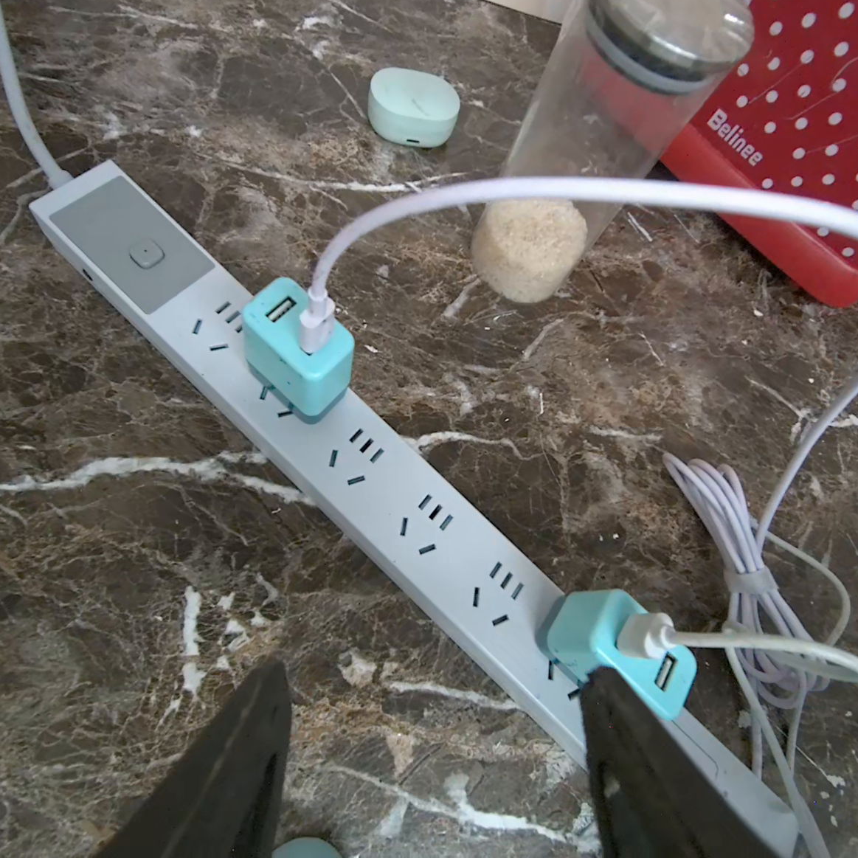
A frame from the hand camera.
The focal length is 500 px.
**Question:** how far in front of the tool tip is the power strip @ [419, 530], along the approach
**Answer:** 4 in

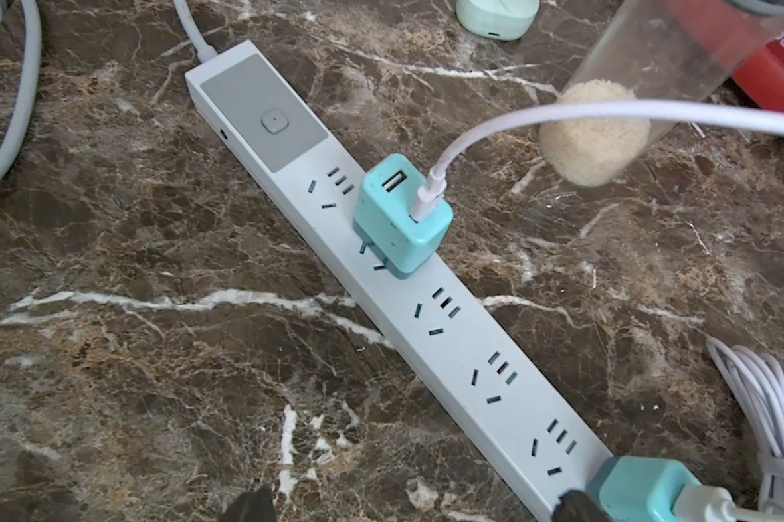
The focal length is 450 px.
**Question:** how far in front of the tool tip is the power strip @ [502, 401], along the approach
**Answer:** 4 in

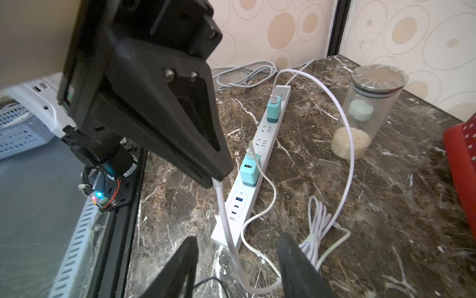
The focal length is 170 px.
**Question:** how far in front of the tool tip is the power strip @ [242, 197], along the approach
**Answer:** 7 in

